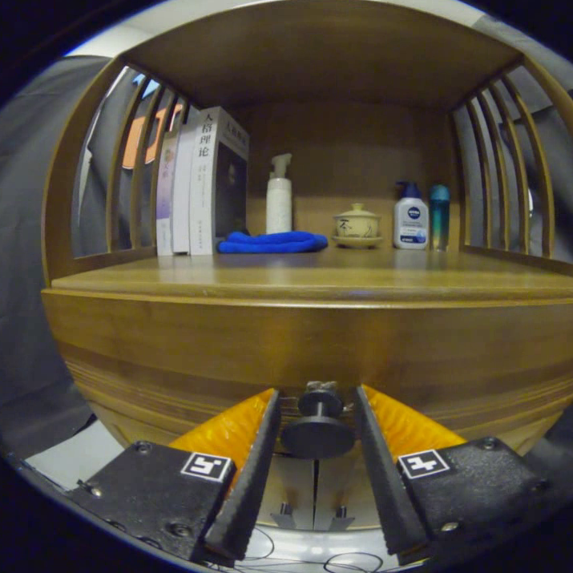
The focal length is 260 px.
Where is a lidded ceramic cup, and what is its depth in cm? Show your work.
Location: (357, 224)
Endpoints: (334, 225), (379, 225)
Apparent size = 379 - 334 = 45 px
True size: about 8.6 cm
Depth = focal length * true size / apparent size = 260 * 8.6 / 45 = 49.7 cm
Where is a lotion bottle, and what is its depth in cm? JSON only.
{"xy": [412, 219], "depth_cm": 47.2}
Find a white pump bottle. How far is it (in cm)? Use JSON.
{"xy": [279, 196], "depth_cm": 46.6}
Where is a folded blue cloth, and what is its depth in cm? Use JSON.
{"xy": [272, 242], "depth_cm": 40.8}
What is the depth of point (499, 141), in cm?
25.6
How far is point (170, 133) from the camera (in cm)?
33.4
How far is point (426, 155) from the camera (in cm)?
45.9
